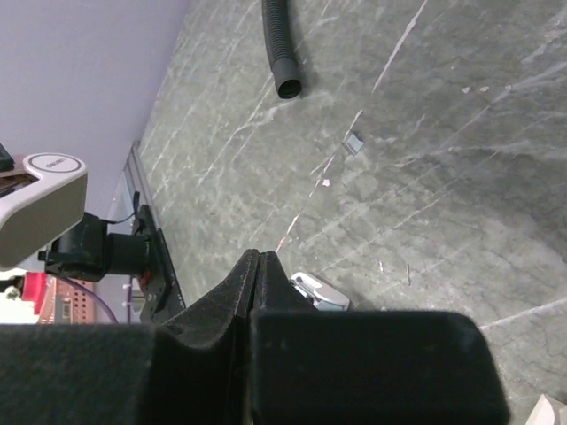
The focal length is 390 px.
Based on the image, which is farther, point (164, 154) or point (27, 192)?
point (164, 154)

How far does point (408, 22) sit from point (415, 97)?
59mm

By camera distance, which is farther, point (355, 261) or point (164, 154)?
point (164, 154)

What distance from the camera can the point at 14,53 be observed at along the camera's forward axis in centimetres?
60.8

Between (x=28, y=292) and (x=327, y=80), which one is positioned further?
(x=28, y=292)

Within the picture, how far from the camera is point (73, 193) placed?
163mm

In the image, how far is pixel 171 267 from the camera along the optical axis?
537 mm

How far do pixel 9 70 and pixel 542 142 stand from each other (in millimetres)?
750

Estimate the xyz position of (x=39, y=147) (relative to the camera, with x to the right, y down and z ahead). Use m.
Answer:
(-0.461, -0.123, 0.711)

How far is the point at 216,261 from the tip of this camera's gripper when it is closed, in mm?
300

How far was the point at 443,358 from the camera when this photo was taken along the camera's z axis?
0.103 ft

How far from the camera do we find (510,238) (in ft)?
0.646

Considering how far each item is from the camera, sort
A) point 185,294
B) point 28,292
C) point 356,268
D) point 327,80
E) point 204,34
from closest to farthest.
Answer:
point 356,268
point 327,80
point 185,294
point 204,34
point 28,292

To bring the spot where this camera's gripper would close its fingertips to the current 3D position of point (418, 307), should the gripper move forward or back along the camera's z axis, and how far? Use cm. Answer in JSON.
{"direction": "forward", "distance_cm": 8.3}

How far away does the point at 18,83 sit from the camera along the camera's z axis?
63.5 centimetres

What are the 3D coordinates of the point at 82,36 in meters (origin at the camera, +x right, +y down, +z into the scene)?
(-0.338, -0.296, 0.634)

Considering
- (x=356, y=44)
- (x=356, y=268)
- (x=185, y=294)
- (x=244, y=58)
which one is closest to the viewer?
(x=356, y=268)

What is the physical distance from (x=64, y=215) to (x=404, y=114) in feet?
0.698

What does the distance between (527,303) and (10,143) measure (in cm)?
81.6

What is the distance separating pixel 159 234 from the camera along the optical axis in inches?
23.27

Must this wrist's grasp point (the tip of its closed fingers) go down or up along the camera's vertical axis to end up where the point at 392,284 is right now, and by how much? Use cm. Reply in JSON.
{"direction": "down", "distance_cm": 2.8}

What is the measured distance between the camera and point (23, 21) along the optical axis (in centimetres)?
58.9

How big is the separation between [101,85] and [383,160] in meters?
0.615

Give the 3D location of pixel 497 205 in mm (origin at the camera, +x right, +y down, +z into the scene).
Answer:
(113, -4, 204)

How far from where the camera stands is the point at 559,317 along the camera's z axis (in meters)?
0.176

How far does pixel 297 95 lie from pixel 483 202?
0.681 feet

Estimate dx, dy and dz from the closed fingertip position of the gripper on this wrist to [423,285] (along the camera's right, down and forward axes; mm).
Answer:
(92, 26, 83)
